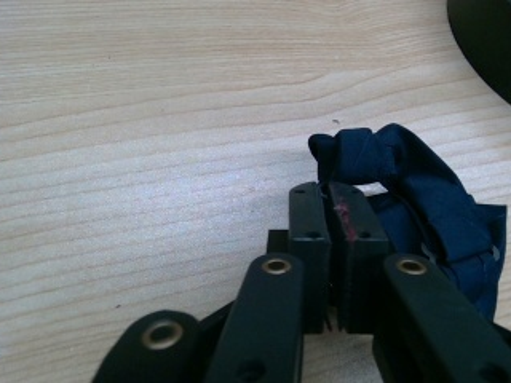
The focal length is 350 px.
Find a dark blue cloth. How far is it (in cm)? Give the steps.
Pixel: (444, 227)
Opposite edges: (334, 136), (501, 269)
Size in the image = sqrt((501 - 334)**2 + (269 - 136)**2) = 213 px
True size ~ 5.7 cm
Depth = focal length * true size / size in the image = 350 * 5.7 / 213 = 9.4 cm
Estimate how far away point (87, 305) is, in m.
0.106
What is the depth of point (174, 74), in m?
0.146
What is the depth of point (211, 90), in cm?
14.4
